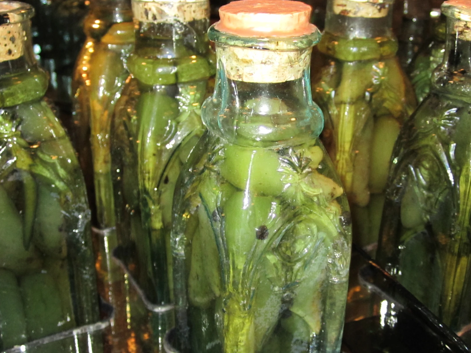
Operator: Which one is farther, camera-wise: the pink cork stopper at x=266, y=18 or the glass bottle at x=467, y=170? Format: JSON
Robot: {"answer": "glass bottle"}
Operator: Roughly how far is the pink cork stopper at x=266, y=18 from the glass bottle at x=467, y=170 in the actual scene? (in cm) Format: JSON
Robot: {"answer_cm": 18.4}
